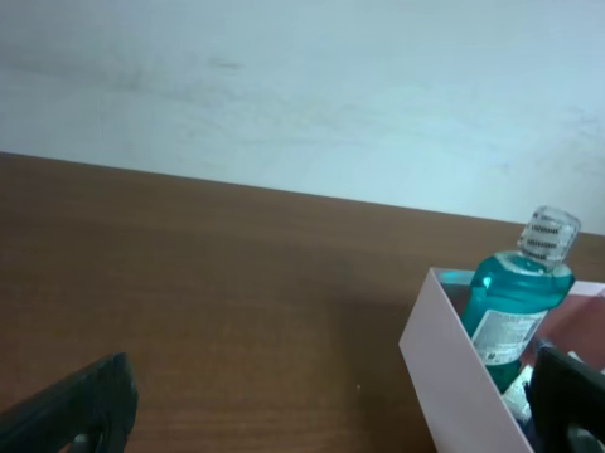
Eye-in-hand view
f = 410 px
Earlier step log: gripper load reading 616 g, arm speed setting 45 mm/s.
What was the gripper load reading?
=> 616 g
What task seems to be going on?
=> Packing or unpacking a box
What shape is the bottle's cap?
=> The cap is roughly cylindrical.
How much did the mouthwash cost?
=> I can't tell its price from the photo.
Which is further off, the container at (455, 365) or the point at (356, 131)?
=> the point at (356, 131)
